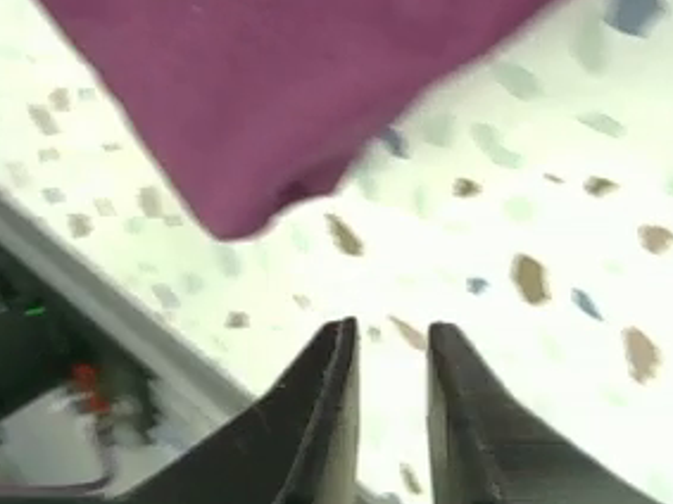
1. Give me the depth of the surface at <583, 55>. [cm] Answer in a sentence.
Relative to the camera, the surface at <583, 55> sits at a depth of 23.4 cm.
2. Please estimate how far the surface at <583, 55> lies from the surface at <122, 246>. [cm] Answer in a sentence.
distance from the surface at <583, 55> to the surface at <122, 246> is roughly 33.8 cm
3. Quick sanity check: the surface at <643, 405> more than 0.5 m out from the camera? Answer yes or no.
no
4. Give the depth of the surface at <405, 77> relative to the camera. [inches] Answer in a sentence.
Seen from the camera, the surface at <405, 77> lies at a depth of 7.6 in.
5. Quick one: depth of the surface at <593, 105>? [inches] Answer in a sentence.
The distance from the camera to the surface at <593, 105> is 9.4 in.
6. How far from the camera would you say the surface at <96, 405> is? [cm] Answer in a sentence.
The camera sees the surface at <96, 405> at a depth of 64.1 cm.
